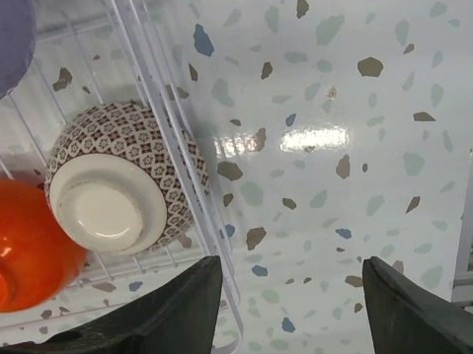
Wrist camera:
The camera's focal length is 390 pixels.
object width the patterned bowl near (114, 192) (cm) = 8.3
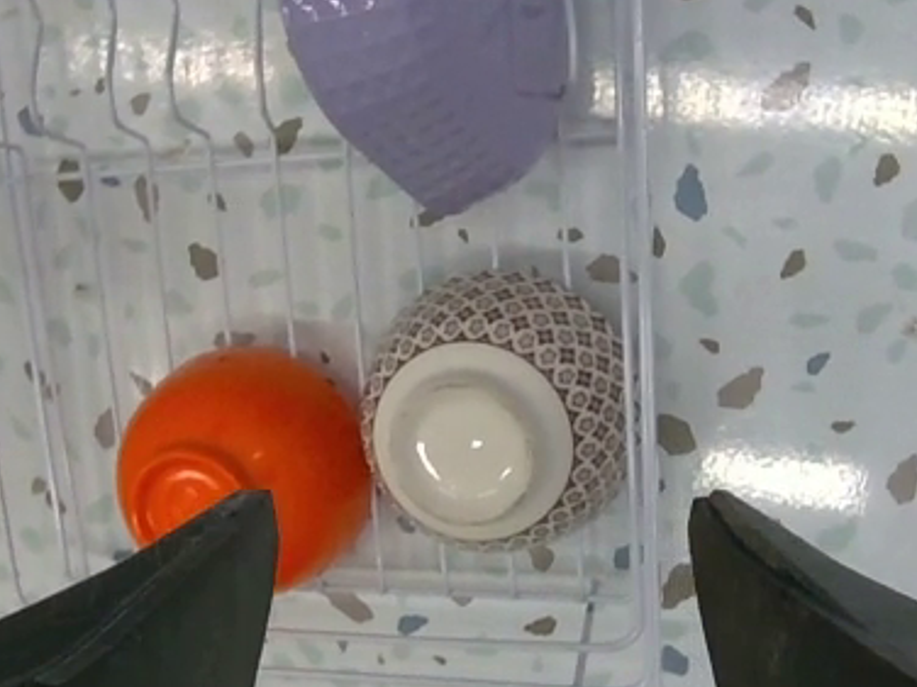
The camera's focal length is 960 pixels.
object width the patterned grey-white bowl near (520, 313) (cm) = 9.9
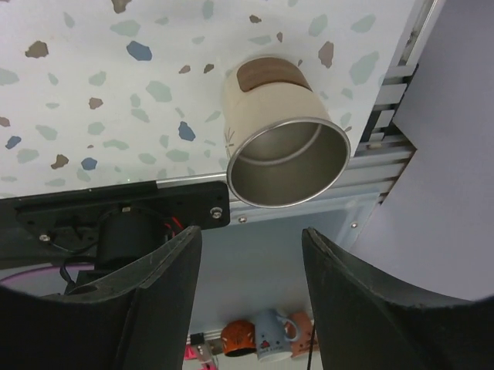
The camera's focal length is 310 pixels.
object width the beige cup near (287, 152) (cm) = 7.0
